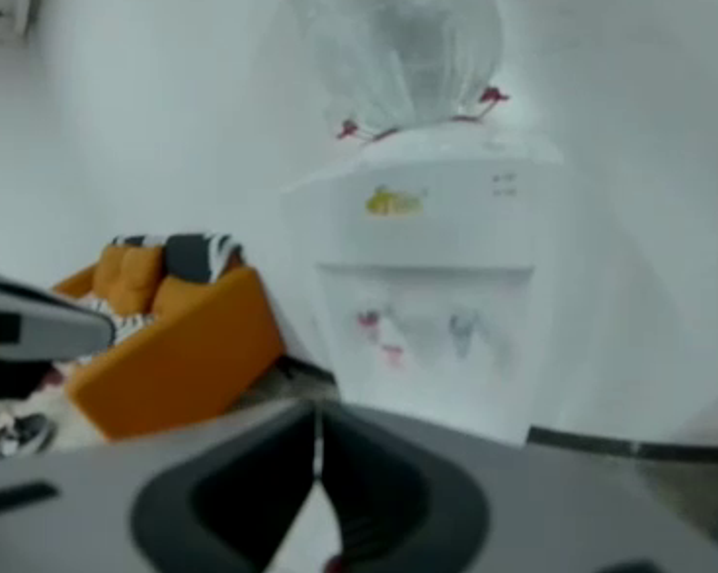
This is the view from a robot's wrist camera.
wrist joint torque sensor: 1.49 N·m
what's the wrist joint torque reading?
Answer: the wrist joint torque reads 1.49 N·m.
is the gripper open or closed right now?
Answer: looks closed, or nearly so
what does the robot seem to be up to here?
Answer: it seems to be facing a water dispenser, maybe to get some water, but the exact task isn't clear.
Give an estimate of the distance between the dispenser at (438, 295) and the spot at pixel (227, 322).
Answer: Straight-line distance, the dispenser at (438, 295) to the spot at pixel (227, 322): 76.0 cm.
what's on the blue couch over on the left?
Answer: the couch is orange, with cushions and striped fabric on it
